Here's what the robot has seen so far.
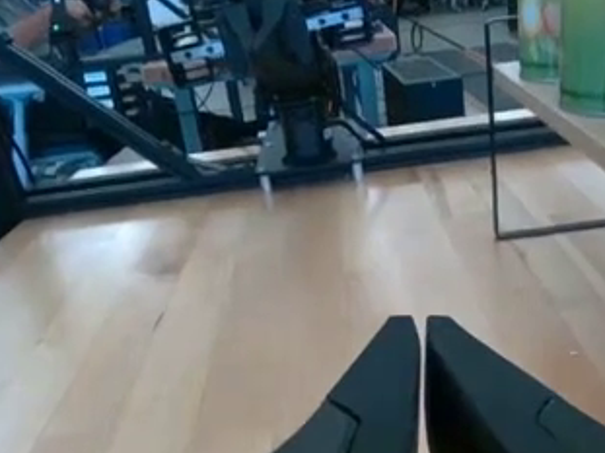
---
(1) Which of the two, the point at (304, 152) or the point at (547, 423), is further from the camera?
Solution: The point at (304, 152).
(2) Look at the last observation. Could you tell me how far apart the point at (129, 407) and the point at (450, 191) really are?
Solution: 39.3 cm.
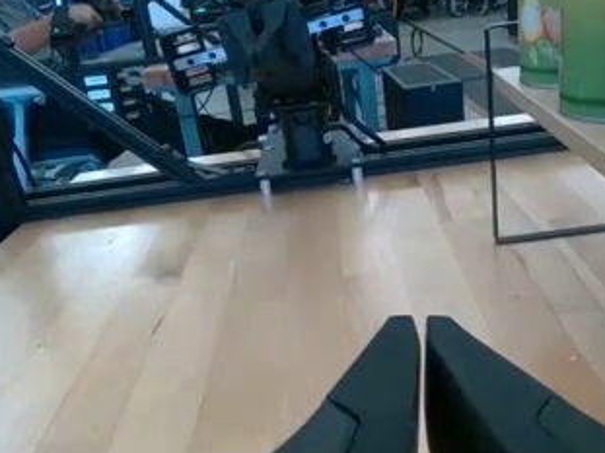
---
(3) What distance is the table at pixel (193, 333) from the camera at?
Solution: 47.4 cm.
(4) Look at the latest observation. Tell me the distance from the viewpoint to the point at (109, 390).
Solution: 42.4 cm.
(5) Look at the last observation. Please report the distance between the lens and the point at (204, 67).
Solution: 58.7 cm.
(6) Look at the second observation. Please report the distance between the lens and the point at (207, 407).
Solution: 38.8 cm.
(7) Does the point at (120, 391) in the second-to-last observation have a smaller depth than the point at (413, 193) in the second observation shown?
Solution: Yep.
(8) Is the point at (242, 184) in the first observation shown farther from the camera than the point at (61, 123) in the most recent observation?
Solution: Nope.
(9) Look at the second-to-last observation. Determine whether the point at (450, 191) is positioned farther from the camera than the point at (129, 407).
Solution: Yep.
